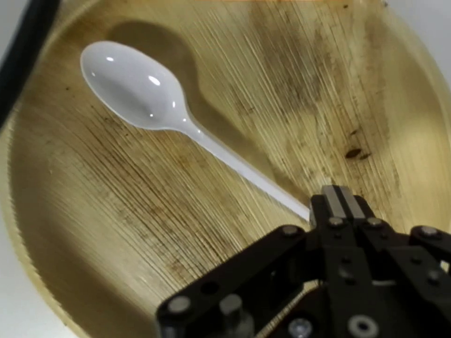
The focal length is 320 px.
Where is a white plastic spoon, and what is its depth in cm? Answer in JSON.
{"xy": [134, 89], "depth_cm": 17.7}
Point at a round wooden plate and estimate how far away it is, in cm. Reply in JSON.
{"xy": [414, 155], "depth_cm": 19.3}
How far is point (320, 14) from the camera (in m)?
0.177
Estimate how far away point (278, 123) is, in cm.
19.1
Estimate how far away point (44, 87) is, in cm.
17.9
